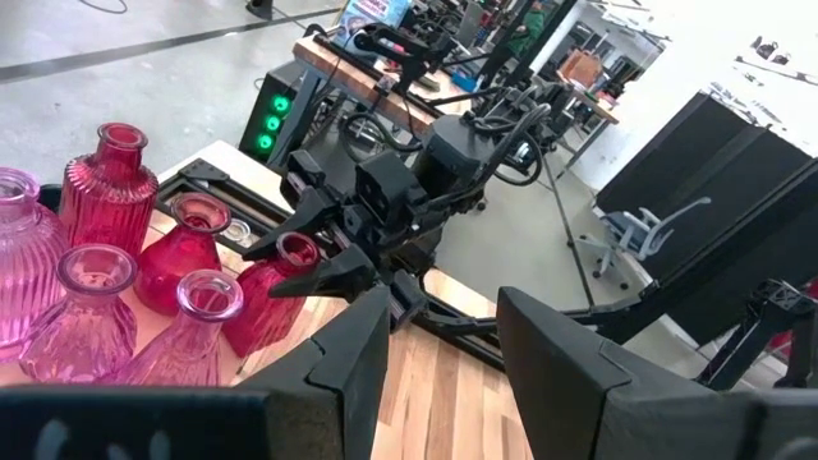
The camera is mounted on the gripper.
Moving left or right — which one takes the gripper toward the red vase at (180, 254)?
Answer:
left
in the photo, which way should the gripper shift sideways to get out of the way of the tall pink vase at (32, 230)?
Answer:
right
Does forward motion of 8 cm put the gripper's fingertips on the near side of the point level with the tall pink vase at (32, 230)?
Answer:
yes
